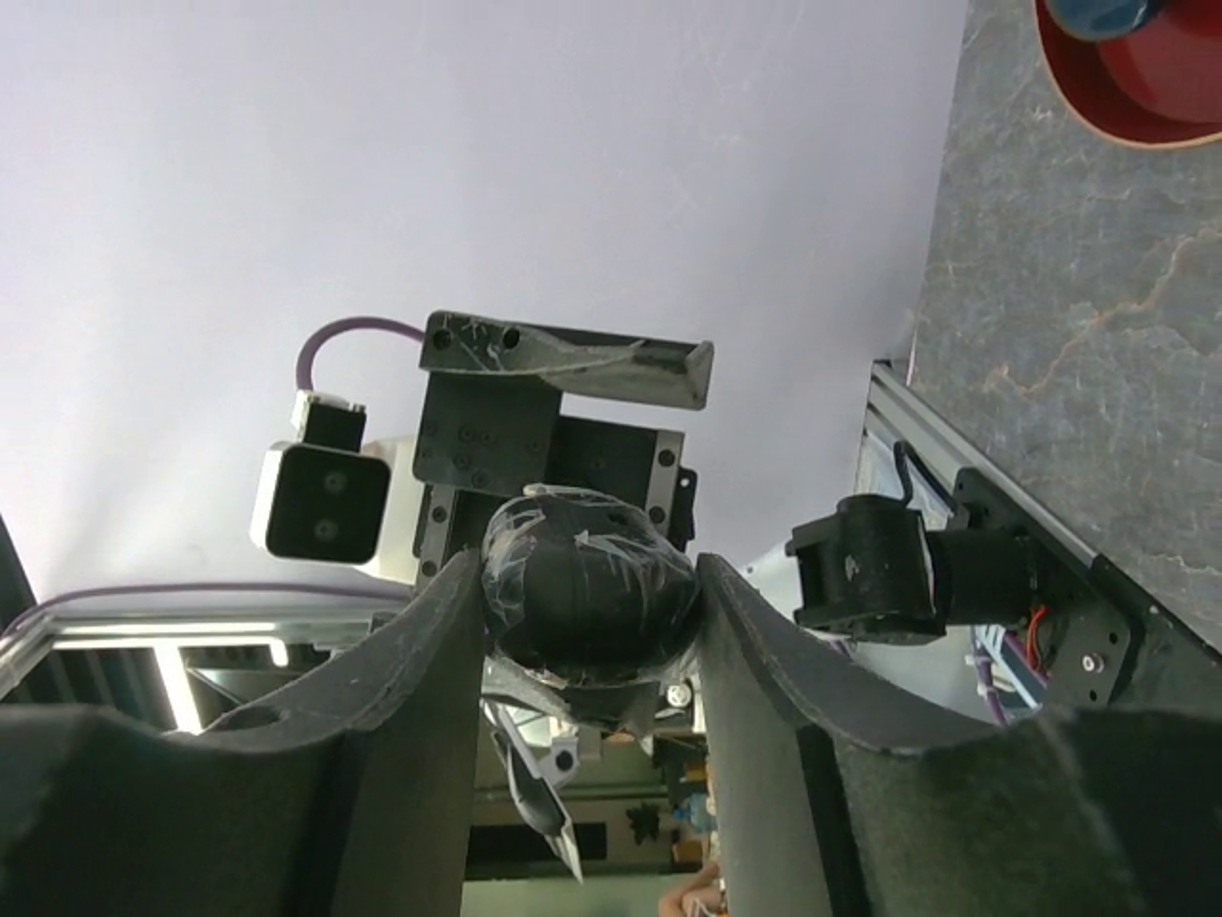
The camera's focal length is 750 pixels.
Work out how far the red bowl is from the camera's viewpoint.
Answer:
~36.6 cm
